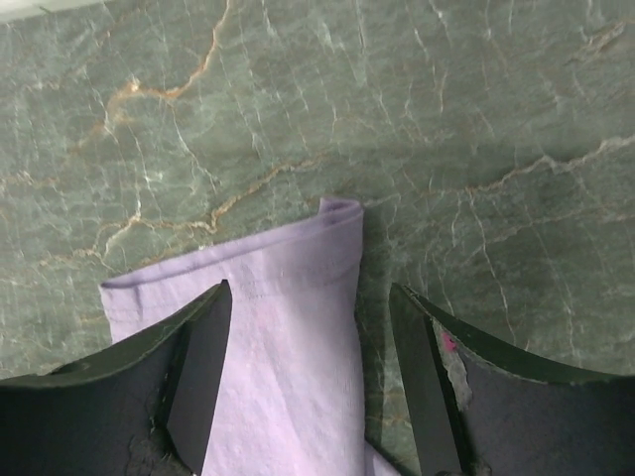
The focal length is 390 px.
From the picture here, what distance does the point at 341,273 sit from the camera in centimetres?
15.9

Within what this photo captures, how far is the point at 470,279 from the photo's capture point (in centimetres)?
14.3

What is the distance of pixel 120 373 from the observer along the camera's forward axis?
7.0 cm

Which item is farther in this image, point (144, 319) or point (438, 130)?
point (144, 319)

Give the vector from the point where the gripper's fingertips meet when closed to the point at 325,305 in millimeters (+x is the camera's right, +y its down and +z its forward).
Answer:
(6, 8, 16)

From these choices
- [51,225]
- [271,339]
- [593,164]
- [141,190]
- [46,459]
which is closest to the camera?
[46,459]

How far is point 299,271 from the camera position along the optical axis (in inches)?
6.61

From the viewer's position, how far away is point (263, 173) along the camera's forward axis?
0.562 feet

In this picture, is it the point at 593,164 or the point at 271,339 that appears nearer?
the point at 593,164

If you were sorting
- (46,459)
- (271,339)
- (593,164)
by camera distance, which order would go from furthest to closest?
(271,339) > (593,164) > (46,459)

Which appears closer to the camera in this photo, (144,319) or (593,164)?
(593,164)

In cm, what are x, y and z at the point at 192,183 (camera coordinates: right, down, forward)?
(-5.9, -2.6, 18.7)

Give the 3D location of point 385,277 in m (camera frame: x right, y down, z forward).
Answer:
(0.028, 0.015, 0.155)

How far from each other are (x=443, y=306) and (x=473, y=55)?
92mm

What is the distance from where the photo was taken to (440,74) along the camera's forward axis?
14.0cm

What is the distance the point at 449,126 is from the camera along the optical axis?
0.140 meters

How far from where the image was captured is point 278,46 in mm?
162

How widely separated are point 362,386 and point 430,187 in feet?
0.278

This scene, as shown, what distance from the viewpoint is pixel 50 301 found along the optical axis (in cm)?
23.8

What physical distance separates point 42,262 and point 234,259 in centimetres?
14.2

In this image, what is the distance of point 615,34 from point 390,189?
84 millimetres

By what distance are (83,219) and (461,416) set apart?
218 millimetres

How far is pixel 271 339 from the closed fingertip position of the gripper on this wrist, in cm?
4.2

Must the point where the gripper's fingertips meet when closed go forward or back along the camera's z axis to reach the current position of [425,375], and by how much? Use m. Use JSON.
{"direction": "back", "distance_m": 0.043}

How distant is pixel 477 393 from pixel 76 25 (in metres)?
0.251

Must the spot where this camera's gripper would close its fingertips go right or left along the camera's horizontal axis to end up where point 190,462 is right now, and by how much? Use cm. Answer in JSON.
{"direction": "left", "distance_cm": 3.0}

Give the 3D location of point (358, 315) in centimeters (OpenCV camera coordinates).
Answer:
(1.8, 3.2, 16.1)
